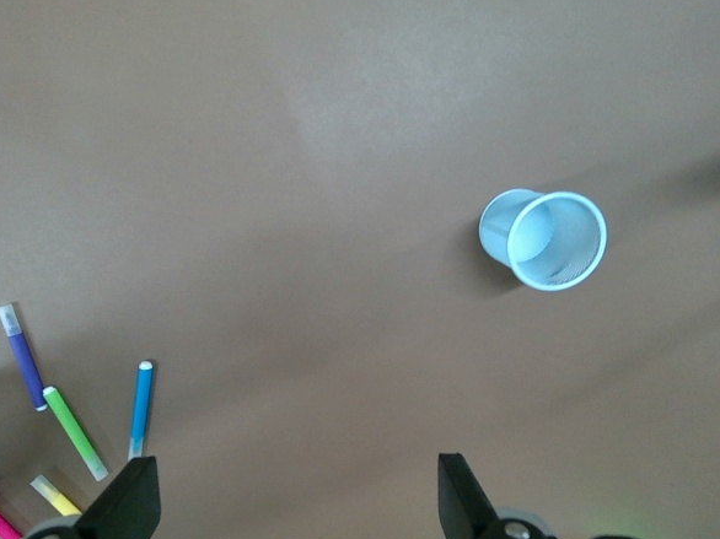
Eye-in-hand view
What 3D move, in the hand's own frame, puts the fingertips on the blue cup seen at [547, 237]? The hand-frame displacement from the fingertips to the blue cup seen at [547, 237] is 25.0 cm to the right, 7.7 cm up and 36.1 cm forward.
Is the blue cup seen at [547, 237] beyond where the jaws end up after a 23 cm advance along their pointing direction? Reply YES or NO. YES.
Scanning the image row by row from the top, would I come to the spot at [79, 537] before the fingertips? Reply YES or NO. NO.
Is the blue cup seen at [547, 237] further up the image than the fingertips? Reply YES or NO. YES.
